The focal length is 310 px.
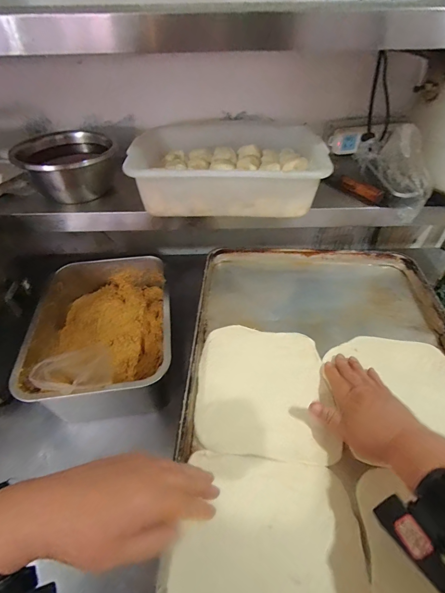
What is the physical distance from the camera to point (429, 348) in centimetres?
48.5

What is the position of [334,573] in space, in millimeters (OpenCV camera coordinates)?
(109, 269, 298)

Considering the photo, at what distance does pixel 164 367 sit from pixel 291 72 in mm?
690

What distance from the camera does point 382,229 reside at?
1.004 m

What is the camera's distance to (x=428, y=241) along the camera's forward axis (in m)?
1.023

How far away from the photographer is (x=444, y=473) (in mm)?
269

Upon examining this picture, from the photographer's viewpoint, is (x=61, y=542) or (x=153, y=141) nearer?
(x=61, y=542)

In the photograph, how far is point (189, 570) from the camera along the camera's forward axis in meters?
0.302

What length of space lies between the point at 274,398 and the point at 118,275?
0.501 meters

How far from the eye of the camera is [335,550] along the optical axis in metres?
0.311

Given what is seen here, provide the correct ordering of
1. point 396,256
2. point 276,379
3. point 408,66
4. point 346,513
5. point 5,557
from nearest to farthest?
point 5,557
point 346,513
point 276,379
point 396,256
point 408,66

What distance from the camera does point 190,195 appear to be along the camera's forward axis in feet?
1.746

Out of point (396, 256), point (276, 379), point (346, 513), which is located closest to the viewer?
point (346, 513)

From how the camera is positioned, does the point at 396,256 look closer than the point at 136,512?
No

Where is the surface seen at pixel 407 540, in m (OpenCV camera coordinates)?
(0.163, 0.216, 0.271)

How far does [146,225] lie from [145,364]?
0.288m

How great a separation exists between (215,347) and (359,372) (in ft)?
0.692

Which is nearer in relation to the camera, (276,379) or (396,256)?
(276,379)

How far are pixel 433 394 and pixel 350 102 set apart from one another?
656 millimetres

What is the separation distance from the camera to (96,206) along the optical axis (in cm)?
64.8

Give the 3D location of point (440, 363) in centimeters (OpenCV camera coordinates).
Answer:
(32.7, 10.0, 46.4)

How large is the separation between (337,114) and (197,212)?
466 mm

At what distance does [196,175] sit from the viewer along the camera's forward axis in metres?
0.499
